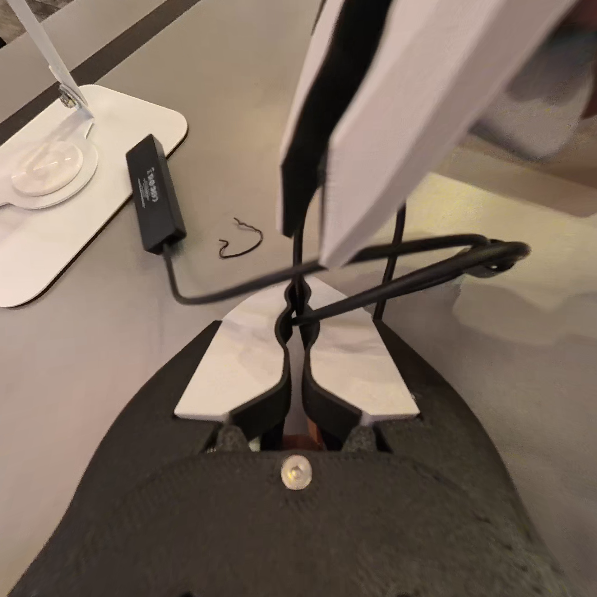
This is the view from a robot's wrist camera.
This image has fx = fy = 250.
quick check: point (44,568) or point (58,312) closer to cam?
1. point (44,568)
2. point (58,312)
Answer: 1. point (44,568)
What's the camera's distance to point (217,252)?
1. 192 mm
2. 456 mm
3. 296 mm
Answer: 1. 192 mm
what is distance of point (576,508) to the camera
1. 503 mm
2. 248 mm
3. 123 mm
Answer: 3. 123 mm
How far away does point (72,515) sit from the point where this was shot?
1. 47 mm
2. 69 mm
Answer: 1. 47 mm
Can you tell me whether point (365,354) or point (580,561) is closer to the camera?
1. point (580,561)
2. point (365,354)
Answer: 2. point (365,354)
